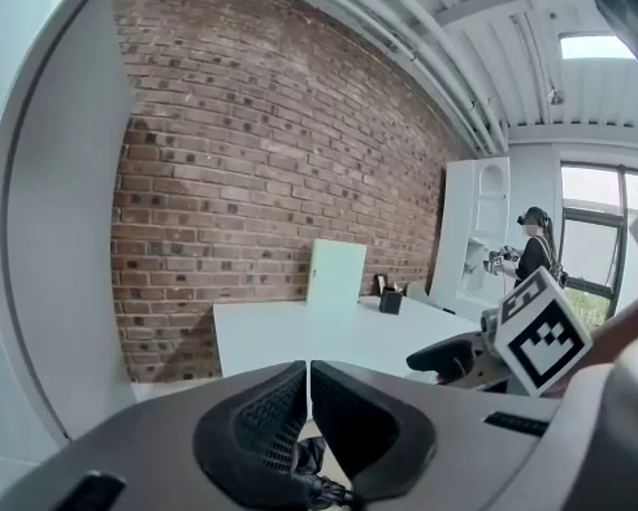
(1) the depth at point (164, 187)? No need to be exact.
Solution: Its depth is about 0.57 metres.
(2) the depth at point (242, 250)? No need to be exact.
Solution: Its depth is about 0.77 metres.
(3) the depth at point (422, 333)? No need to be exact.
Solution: Its depth is about 0.76 metres.
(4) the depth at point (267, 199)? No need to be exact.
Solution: Its depth is about 0.80 metres.
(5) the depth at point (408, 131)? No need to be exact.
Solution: Its depth is about 1.29 metres.
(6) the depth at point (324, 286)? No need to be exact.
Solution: Its depth is about 0.89 metres.
